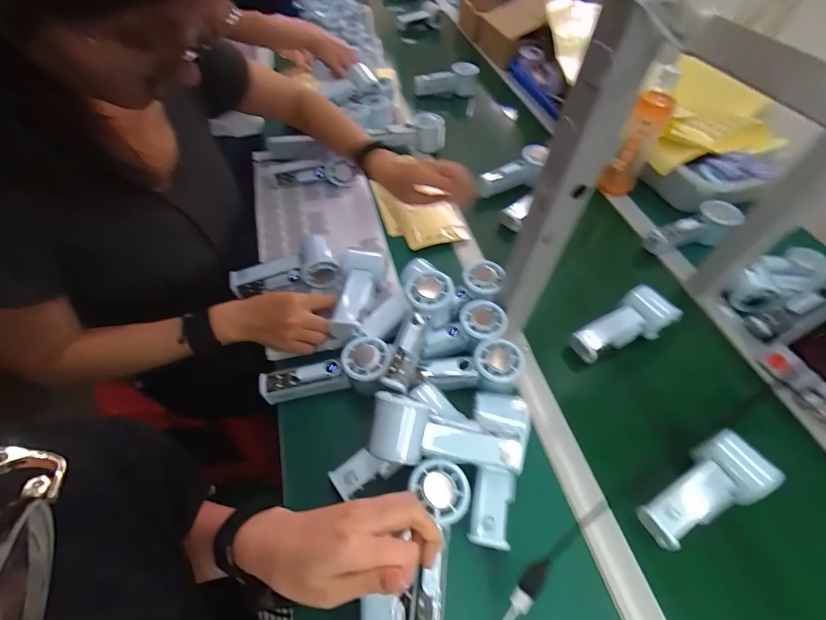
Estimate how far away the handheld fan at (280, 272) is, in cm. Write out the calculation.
Opposite edges: (229, 278), (341, 269)
Physical span ≈ 16.3 cm
Span in the image = sqrt((341 - 229)^2 + (278 - 269)^2) = 112 px
Focal length ≈ 390 px
Depth = focal length * physical span / span in the image = 390 * 16.3 / 112 = 56.8 cm
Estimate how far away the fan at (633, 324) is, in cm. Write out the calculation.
Opposite edges: (582, 360), (665, 298)
Physical span ≈ 14.3 cm
Span in the image = sqrt((665 - 582)^2 + (360 - 298)^2) = 104 px
Depth = focal length * physical span / span in the image = 390 * 14.3 / 104 = 53.6 cm
